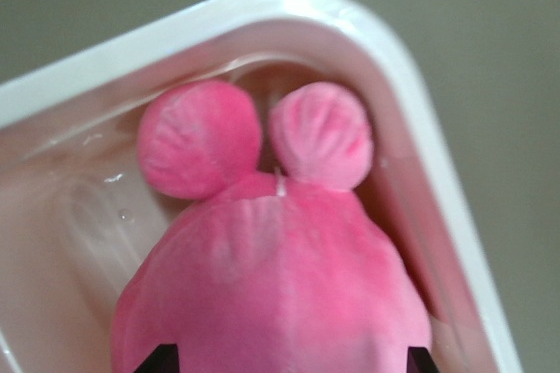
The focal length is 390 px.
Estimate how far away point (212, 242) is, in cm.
18.2
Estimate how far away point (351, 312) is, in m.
0.182
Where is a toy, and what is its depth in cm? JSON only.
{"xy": [287, 303], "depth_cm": 17.3}
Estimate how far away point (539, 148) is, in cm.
33.5
